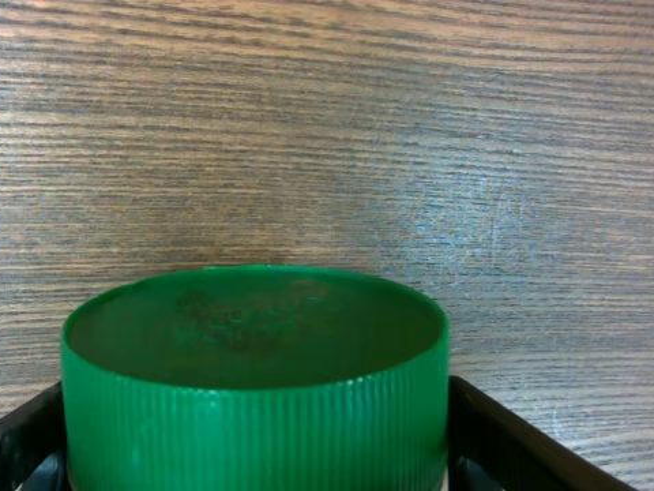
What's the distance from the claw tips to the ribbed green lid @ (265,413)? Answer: About 0.040 m.
